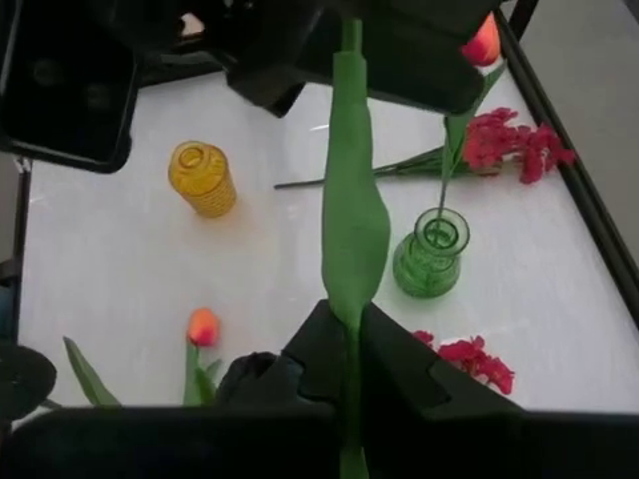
the green vase seen at column 430, row 253 camera range: 401 mm
viewer distance to the long green flower stem seen at column 350, row 200: 86 mm
the point at column 133, row 44 or the point at column 192, row 131 in front: The point at column 133, row 44
the long green flower stem seen at column 350, row 200 → the green vase seen at column 430, row 253 length: 330 mm
the point at column 422, row 193 depth beyond the point at column 334, row 301: 473 mm
far object the point at column 470, row 286 vs the point at column 157, row 186: The point at column 157, row 186
viewer distance to the point at column 145, row 258: 549 mm
measured distance the point at column 192, row 131 to the point at column 133, row 44: 522 mm
